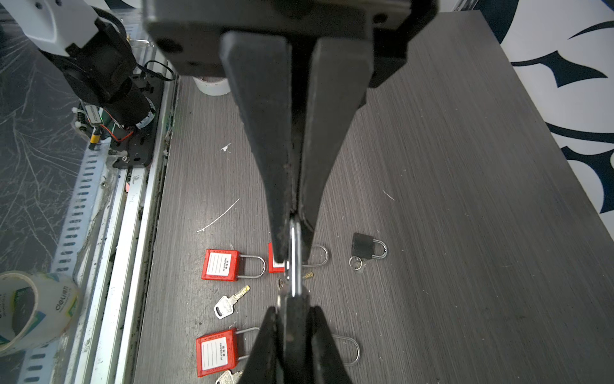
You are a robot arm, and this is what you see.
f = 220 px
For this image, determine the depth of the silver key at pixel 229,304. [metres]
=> Roughly 0.298 metres.
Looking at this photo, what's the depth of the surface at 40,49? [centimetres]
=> Roughly 25.5 centimetres.
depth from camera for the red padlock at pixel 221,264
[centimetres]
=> Roughly 29.9 centimetres.
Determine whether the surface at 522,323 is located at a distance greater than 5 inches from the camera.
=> Yes.
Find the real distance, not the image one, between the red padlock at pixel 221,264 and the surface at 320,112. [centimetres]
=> Roughly 27.7 centimetres.
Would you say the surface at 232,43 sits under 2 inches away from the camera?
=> No.
